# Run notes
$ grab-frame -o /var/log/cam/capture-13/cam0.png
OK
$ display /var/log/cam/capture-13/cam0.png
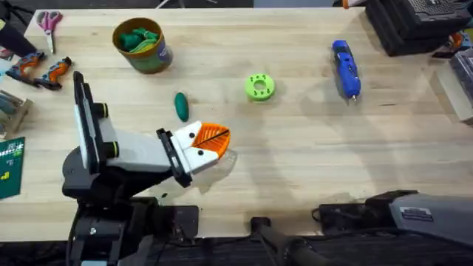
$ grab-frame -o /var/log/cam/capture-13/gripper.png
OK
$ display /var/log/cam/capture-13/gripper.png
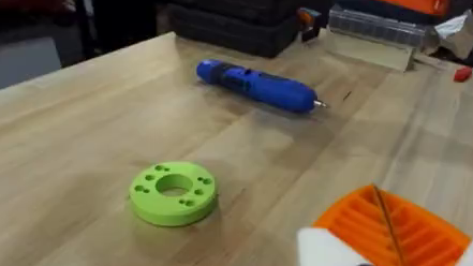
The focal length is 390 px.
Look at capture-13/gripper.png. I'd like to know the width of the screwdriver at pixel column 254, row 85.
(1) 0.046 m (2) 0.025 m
(1)
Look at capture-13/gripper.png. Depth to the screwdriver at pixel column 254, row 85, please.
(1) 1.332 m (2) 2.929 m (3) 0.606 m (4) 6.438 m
(3)
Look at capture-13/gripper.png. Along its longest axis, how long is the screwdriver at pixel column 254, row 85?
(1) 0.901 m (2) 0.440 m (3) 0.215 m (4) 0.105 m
(3)
